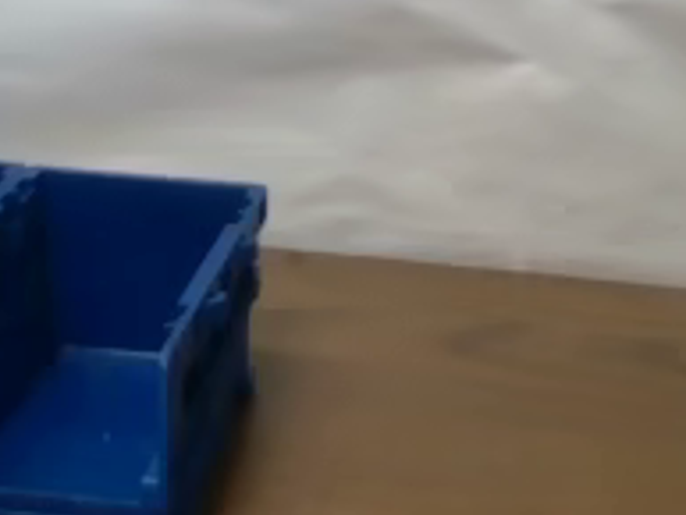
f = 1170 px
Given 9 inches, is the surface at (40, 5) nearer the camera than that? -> nope
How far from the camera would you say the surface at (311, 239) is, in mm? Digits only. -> 616
